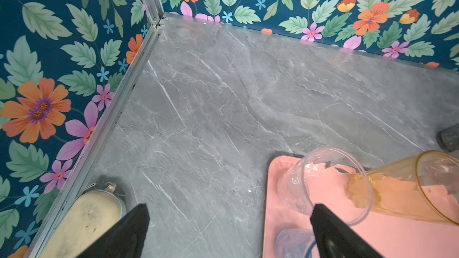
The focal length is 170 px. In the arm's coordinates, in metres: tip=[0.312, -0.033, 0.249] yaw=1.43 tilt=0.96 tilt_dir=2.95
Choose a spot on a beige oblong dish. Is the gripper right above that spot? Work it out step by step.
Beige oblong dish: pixel (86, 220)
Where the gripper would land: (223, 213)
Gap right in the image ≈ -0.201 m
Gap up in the image ≈ -0.010 m
Image right, in the arm's axes = (cos(yaw), sin(yaw)) = (cos(1.43), sin(1.43)) = (0.140, 0.990)
Image up, in the arm's axes = (-sin(yaw), cos(yaw)) = (-0.990, 0.140)
Move = gap right × image right + gap up × image up = -0.201 × (0.140, 0.990) + (-0.010) × (-0.990, 0.140) = (-0.018, -0.200) m
Goal = tip + move = (0.312, -0.033) + (-0.018, -0.200) = (0.294, -0.233) m
Length of the move = √((-0.018)² + (-0.200)²) = 0.201 m
Lined up (within 0.02 m)? 0.201 ≥ 0.02, so no
